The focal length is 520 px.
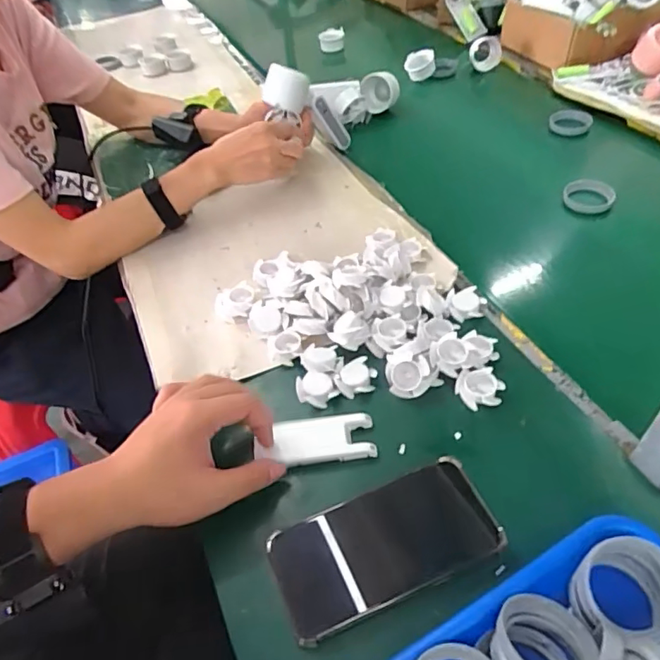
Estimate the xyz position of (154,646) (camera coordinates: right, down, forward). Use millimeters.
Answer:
(-135, 245, 405)

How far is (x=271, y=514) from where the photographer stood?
0.434 m

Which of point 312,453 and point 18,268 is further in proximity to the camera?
point 18,268

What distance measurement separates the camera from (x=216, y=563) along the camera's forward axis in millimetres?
403

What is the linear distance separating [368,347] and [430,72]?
735 mm

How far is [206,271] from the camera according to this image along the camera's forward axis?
2.147 feet

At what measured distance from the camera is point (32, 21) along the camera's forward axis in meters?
0.793

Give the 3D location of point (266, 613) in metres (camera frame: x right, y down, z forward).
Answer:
(-0.045, 0.201, 0.372)

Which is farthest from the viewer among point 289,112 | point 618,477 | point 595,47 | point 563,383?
point 595,47

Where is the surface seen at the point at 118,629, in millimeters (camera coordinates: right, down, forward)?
(-163, 231, 404)

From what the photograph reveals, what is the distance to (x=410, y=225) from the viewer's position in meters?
0.655

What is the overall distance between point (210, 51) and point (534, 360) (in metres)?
1.142

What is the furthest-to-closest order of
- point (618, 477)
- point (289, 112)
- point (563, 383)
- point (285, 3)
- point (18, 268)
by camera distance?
point (285, 3) → point (18, 268) → point (289, 112) → point (563, 383) → point (618, 477)

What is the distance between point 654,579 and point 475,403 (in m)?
0.178

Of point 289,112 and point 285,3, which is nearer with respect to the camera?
point 289,112

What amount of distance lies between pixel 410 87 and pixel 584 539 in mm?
934

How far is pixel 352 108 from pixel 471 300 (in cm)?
49.5

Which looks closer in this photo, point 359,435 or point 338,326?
point 359,435

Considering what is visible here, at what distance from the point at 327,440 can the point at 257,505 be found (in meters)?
0.081

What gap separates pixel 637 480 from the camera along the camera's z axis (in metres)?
0.408

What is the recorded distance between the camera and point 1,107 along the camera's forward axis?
2.372 ft

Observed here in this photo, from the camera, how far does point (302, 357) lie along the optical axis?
1.688 feet

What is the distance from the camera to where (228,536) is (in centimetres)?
42.3
